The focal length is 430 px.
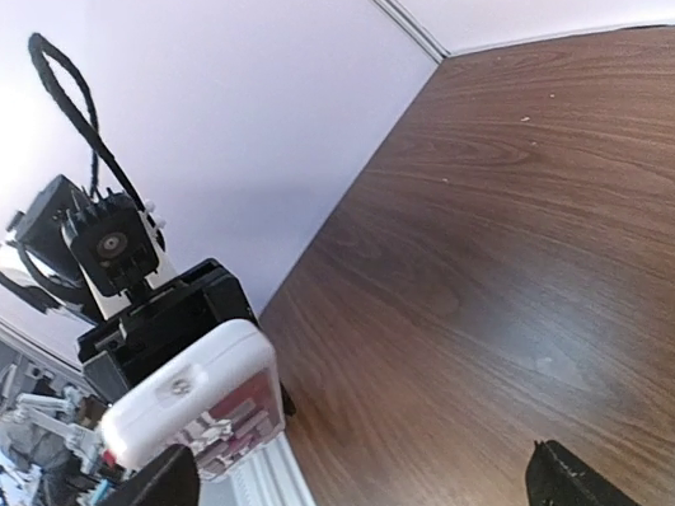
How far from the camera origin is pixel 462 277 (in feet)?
1.481

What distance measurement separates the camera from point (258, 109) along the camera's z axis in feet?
2.584

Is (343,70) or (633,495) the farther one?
(343,70)

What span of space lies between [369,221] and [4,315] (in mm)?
765

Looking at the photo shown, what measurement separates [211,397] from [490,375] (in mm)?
299

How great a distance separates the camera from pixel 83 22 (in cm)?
62.7

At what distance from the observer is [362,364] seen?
19.88 inches

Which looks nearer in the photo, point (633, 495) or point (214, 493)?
point (633, 495)

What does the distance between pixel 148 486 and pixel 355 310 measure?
0.511 meters

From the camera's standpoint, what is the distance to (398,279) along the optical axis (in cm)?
54.4

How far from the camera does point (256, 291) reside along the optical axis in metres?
0.874

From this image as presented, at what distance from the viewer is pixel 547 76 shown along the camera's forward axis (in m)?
0.513

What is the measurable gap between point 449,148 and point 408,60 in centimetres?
36.3

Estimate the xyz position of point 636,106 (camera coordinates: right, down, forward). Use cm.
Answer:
(31.4, -15.4, 36.0)

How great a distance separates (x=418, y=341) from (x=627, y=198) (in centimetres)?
25.8

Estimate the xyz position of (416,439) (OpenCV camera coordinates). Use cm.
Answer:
(7.3, 17.7, 37.9)

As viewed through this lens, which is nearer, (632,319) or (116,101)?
(632,319)

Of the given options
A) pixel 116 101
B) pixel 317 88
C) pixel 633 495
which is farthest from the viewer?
pixel 317 88

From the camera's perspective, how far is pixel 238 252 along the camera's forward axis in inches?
33.12

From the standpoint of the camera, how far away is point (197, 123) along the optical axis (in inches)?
29.72

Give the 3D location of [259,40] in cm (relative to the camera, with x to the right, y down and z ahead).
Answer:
(-15.3, -40.9, 75.5)

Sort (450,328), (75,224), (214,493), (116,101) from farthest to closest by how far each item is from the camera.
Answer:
(116,101)
(214,493)
(450,328)
(75,224)

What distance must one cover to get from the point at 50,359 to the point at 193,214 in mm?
449
